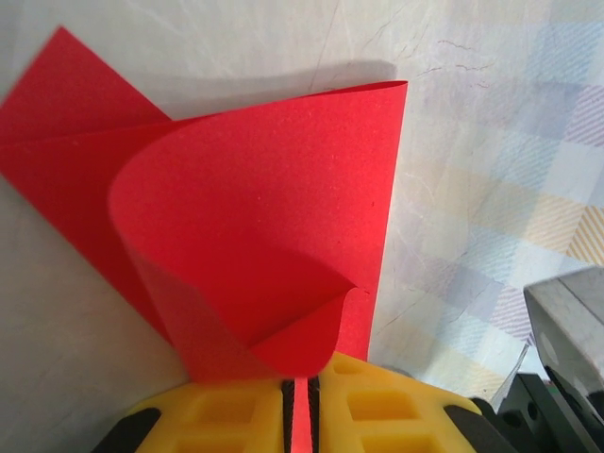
(1) the paper at <236, 224> relative to the jaws, all three axes please
Give it in millimetres.
Solution: 12 millimeters to the left, 42 millimeters up and 4 millimeters back
